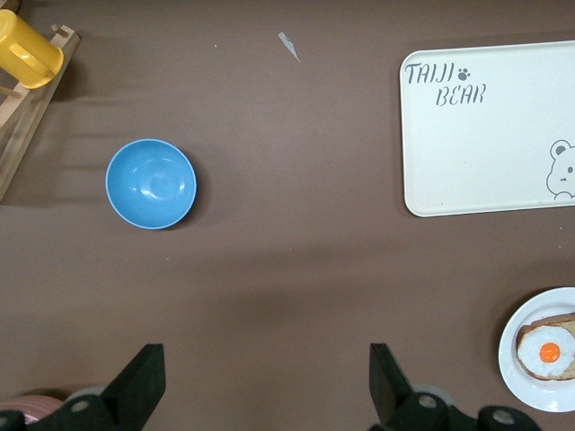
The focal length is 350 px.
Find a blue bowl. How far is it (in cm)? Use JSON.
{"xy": [150, 177], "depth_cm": 55.1}
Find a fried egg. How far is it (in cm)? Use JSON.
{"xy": [545, 352], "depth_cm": 59.0}
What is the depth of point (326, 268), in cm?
58.7
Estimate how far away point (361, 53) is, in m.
0.55
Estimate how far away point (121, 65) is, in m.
0.54
